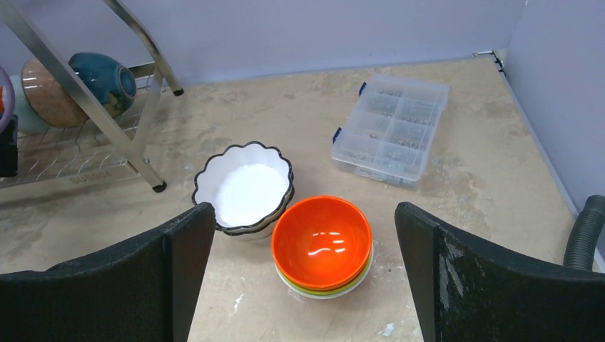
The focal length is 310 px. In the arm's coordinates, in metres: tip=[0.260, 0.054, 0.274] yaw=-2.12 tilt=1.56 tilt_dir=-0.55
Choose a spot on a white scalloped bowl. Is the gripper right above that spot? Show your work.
White scalloped bowl: at (245, 181)
Going straight down, the gripper lands at: (343, 329)
Error right in the picture ≈ -0.133 m
Error up in the picture ≈ 0.204 m
Picture right, in the arm's axes = (cos(yaw), sin(yaw)) = (cos(-2.12), sin(-2.12)) = (-0.522, -0.853)
Picture up, in the arm's axes = (-sin(yaw), cos(yaw)) = (0.853, -0.522)
Move = error right · picture right + error up · picture up = -0.133 · (-0.522, -0.853) + 0.204 · (0.853, -0.522) = (0.243, 0.007) m
New position = tip + move = (0.260, 0.054) + (0.243, 0.007) = (0.503, 0.061) m
Distance to move = √(0.243² + 0.007²) = 0.243 m
Lined up (within 0.02 m)? 0.243 ≥ 0.02, so no
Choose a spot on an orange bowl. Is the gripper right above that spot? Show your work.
Orange bowl: at (322, 233)
Going straight down, the gripper lands at: (343, 329)
Error right in the picture ≈ -0.016 m
Error up in the picture ≈ 0.098 m
Picture right, in the arm's axes = (cos(yaw), sin(yaw)) = (cos(-2.12), sin(-2.12)) = (-0.522, -0.853)
Picture up, in the arm's axes = (-sin(yaw), cos(yaw)) = (0.853, -0.522)
Move = error right · picture right + error up · picture up = -0.016 · (-0.522, -0.853) + 0.098 · (0.853, -0.522) = (0.092, -0.038) m
New position = tip + move = (0.260, 0.054) + (0.092, -0.038) = (0.352, 0.016) m
Distance to move = √(0.092² + (-0.038)²) = 0.100 m
Lined up (within 0.02 m)? 0.100 ≥ 0.02, so no
